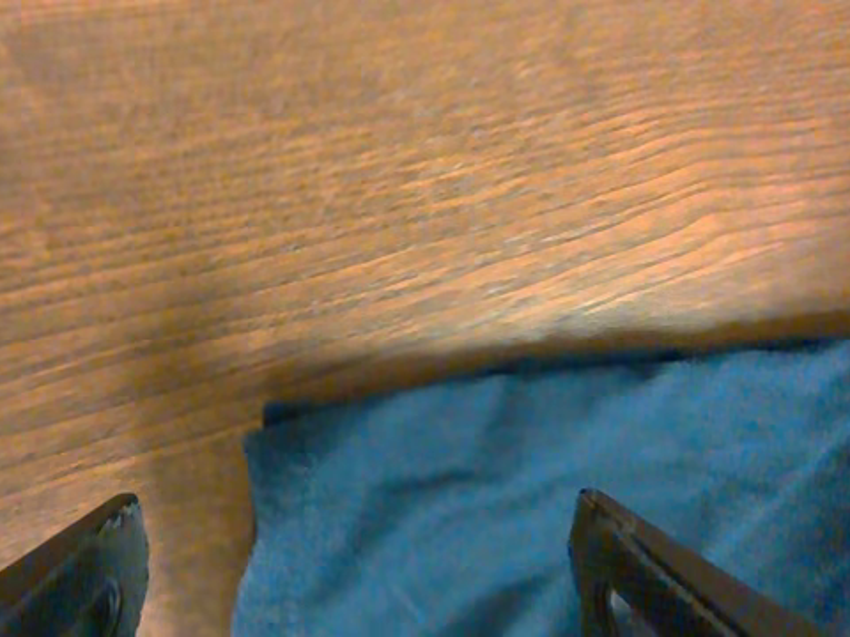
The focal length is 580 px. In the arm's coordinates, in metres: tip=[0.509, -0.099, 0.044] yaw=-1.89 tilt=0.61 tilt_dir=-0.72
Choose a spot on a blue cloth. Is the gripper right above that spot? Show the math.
Blue cloth: at (757, 445)
Where the gripper would land: (305, 473)
Error right in the image ≈ 0.144 m
Error up in the image ≈ 0.003 m
Image right, in the arm's axes = (cos(yaw), sin(yaw)) = (cos(-1.89), sin(-1.89)) = (-0.314, -0.949)
Image up, in the arm's axes = (-sin(yaw), cos(yaw)) = (0.949, -0.314)
Move = error right × image right + error up × image up = 0.144 × (-0.314, -0.949) + 0.003 × (0.949, -0.314) = (-0.042, -0.138) m
Target = tip + move = (0.509, -0.099) + (-0.042, -0.138) = (0.467, -0.237) m
Length of the move = √((-0.042)² + (-0.138)²) = 0.144 m
Lined up (within 0.02 m)? 0.144 ≥ 0.02, so no
